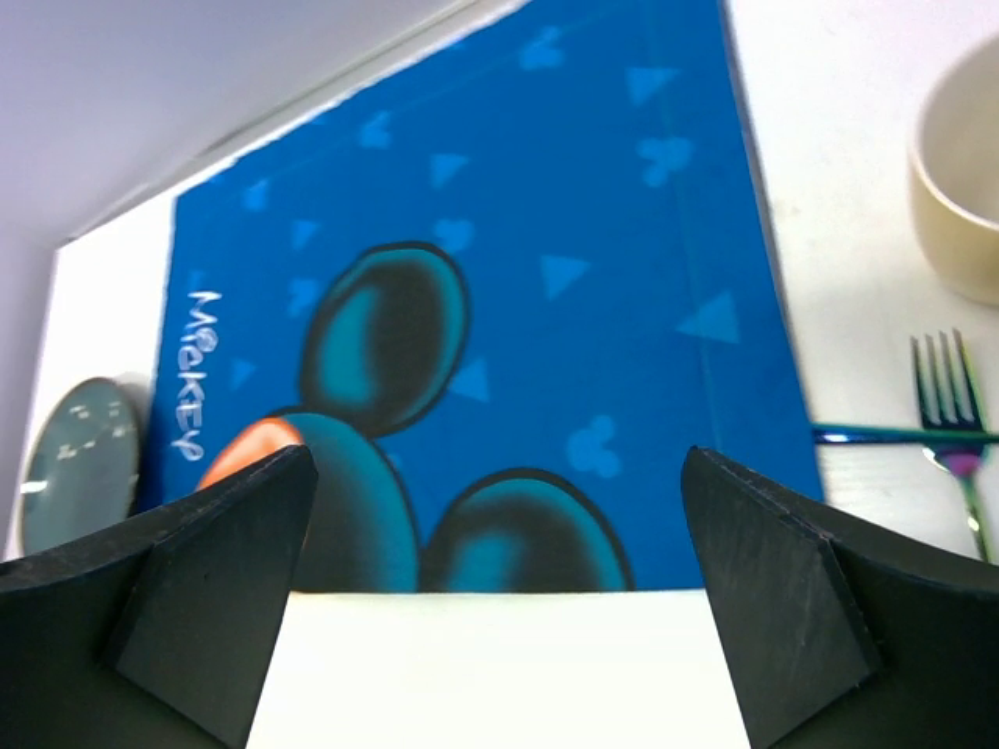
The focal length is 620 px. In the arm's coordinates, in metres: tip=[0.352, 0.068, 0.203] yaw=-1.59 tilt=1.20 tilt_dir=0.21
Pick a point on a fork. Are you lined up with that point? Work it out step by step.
Fork: pixel (952, 422)
Spot straight below the gripper: (701, 506)
Error right in the image ≈ 0.111 m
Error up in the image ≈ 0.032 m
Image right, in the arm's axes = (cos(yaw), sin(yaw)) = (cos(-1.59), sin(-1.59)) = (-0.019, -1.000)
Image up, in the arm's axes = (-sin(yaw), cos(yaw)) = (1.000, -0.019)
Move = error right * image right + error up * image up = 0.111 * (-0.019, -1.000) + 0.032 * (1.000, -0.019) = (0.030, -0.112) m
Target = tip + move = (0.352, 0.068) + (0.030, -0.112) = (0.382, -0.044) m
Length of the move = sqrt(0.030^2 + (-0.112)^2) = 0.116 m
Lined up (within 0.02 m)? 0.116 >= 0.02, so no
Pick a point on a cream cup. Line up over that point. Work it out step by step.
Cream cup: pixel (960, 172)
Spot straight below the gripper: (701, 506)
Error right in the image ≈ 0.128 m
Error up in the image ≈ 0.129 m
Image right, in the arm's axes = (cos(yaw), sin(yaw)) = (cos(-1.59), sin(-1.59)) = (-0.019, -1.000)
Image up, in the arm's axes = (-sin(yaw), cos(yaw)) = (1.000, -0.019)
Move = error right * image right + error up * image up = 0.128 * (-0.019, -1.000) + 0.129 * (1.000, -0.019) = (0.127, -0.130) m
Target = tip + move = (0.352, 0.068) + (0.127, -0.130) = (0.479, -0.062) m
Length of the move = sqrt(0.127^2 + (-0.130)^2) = 0.182 m
Lined up to begin with (within 0.02 m)? 0.182 >= 0.02, so no
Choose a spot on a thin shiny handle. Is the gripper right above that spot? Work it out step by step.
Thin shiny handle: pixel (874, 433)
Spot straight below the gripper: (701, 506)
Error right in the image ≈ 0.081 m
Error up in the image ≈ 0.030 m
Image right, in the arm's axes = (cos(yaw), sin(yaw)) = (cos(-1.59), sin(-1.59)) = (-0.019, -1.000)
Image up, in the arm's axes = (-sin(yaw), cos(yaw)) = (1.000, -0.019)
Move = error right * image right + error up * image up = 0.081 * (-0.019, -1.000) + 0.030 * (1.000, -0.019) = (0.028, -0.082) m
Target = tip + move = (0.352, 0.068) + (0.028, -0.082) = (0.380, -0.014) m
Length of the move = sqrt(0.028^2 + (-0.082)^2) = 0.087 m
Lined up (within 0.02 m)? 0.087 >= 0.02, so no
